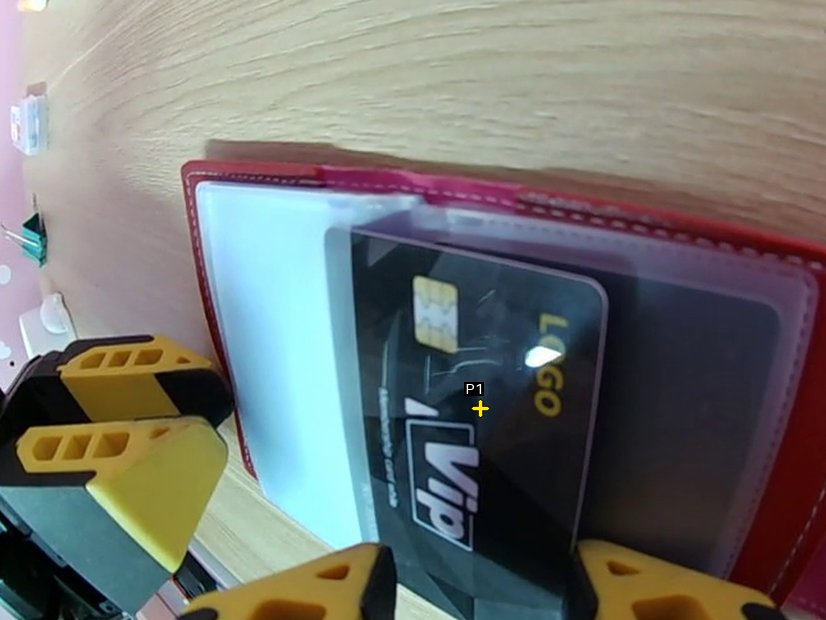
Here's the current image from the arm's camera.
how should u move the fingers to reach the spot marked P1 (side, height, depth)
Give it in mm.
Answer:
1 millimeter to the left, 31 millimeters up, 9 millimeters forward.
